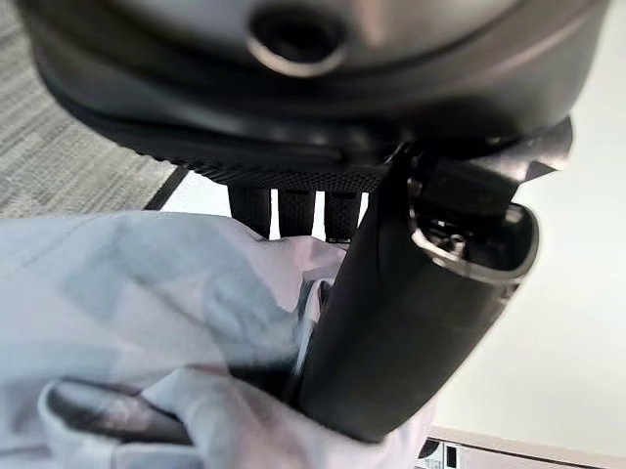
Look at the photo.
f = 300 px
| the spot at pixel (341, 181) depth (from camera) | 92 mm |
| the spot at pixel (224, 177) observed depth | 104 mm |
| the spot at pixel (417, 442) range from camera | 121 mm |
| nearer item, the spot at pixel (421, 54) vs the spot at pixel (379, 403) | the spot at pixel (421, 54) |
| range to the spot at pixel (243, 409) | 102 mm |
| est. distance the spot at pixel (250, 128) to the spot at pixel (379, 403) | 85 mm |
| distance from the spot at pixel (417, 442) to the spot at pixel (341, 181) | 109 mm |
